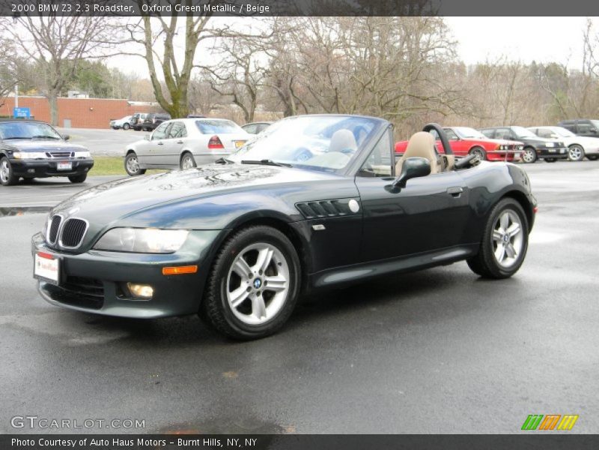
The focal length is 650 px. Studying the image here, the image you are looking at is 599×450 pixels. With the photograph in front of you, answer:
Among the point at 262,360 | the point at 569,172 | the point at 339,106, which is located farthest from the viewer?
the point at 339,106

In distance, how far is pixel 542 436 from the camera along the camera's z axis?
299 centimetres

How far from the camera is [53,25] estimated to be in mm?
41094

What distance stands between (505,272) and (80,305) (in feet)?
12.4

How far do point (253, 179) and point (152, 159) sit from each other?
14131 millimetres

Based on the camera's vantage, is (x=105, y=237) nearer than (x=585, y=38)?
Yes

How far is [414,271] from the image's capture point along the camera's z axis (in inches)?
205

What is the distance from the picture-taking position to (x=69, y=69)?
145 ft

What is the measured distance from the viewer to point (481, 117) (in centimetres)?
2841

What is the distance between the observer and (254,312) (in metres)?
4.21

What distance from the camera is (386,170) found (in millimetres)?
5168

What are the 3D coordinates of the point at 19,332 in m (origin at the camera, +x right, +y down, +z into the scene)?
(-1.86, 0.72, 4.35)

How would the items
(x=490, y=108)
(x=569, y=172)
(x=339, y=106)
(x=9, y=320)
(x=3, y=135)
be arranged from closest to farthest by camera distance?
(x=9, y=320) < (x=3, y=135) < (x=569, y=172) < (x=339, y=106) < (x=490, y=108)

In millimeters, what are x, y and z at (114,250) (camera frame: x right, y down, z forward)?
(-1108, 150, 3906)

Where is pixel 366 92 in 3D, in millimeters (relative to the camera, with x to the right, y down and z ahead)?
(2890, -5699, 28172)

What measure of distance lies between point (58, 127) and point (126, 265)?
67531 mm

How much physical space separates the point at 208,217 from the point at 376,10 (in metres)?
23.8

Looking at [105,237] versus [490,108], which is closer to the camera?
[105,237]

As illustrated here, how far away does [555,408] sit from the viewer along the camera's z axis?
327 centimetres

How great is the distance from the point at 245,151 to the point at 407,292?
185cm

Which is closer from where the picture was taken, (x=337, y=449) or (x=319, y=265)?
(x=337, y=449)

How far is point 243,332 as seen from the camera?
13.5 feet

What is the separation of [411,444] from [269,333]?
62.9 inches
